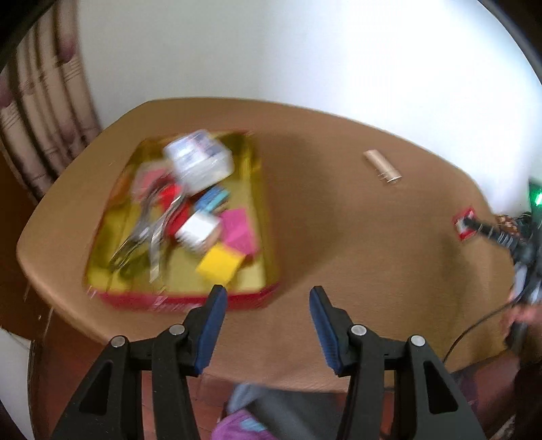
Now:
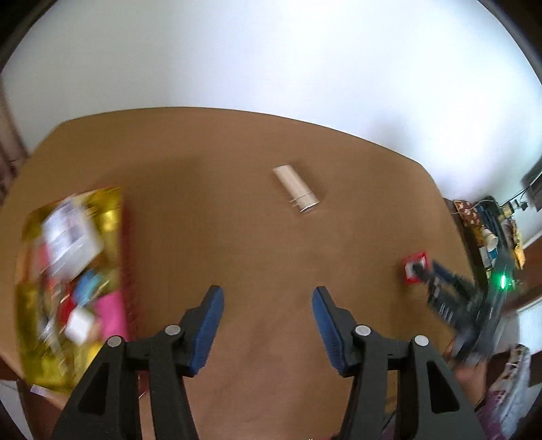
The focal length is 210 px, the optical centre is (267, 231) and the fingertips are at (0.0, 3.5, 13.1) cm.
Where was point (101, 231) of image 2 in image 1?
[235, 157]
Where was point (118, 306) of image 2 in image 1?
[250, 213]
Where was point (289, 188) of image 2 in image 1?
[377, 165]
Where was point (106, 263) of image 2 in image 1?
[238, 182]
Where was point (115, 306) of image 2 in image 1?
[246, 213]
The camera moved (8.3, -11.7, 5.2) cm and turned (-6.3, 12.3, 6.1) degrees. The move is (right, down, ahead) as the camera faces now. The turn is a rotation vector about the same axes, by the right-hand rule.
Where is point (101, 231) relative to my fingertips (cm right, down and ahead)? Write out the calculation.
Same point in image 1: (235, 157)
Lens distortion: noticeable, but triangulation still works here
Corrected for the turn = (235, 157) rotated by (6.3, -12.3, -6.1) degrees = (174, 131)
Parallax in y = 131 - 231 = -100 px
Pixels from centre = 131 - 231 = -100 px
Depth = (focal length × move down - pixels from centre × move ahead) / parallax = (210 × (-11.7) - (-100) × 5.2) / (-100) = (-2457 - (-520)) / (-100) = -1937 / (-100) = 19.4 cm
Right of the camera ≈ -20.1 cm
Down from the camera ≈ 0.0 cm
From the fingertips = (right, down, depth) - fingertips = (-20.1, 0.0, 19.4) - (0.0, 3.5, 13.1) = (-20.1, -3.5, 6.3) cm
Between the fingers? no
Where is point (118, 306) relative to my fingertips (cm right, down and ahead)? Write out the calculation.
Same point in image 1: (250, 213)
Lens distortion: too large to triangulate
Estimated depth ≈ 16.5 cm
Right of the camera ≈ -15.3 cm
Down from the camera ≈ 7.7 cm
From the fingertips = (right, down, depth) - fingertips = (-15.3, 7.7, 16.5) - (0.0, 3.5, 13.1) = (-15.3, 4.2, 3.4) cm
Between the fingers? no
